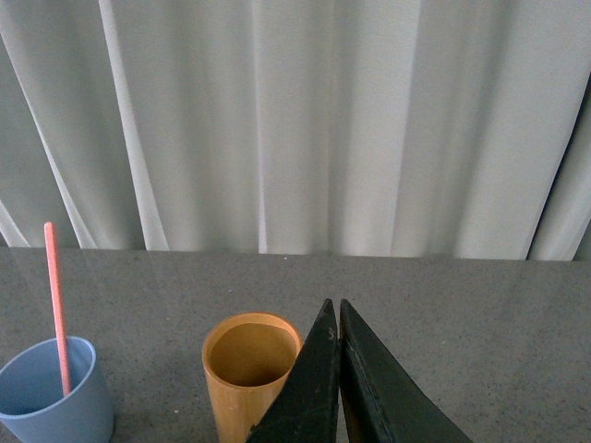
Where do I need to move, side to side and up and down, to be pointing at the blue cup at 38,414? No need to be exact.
Adjust 204 mm to the left and 193 mm down.
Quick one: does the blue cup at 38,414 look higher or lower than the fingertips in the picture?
In the picture, the blue cup at 38,414 appears lower than the fingertips.
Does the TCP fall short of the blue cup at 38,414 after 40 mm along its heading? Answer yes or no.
yes
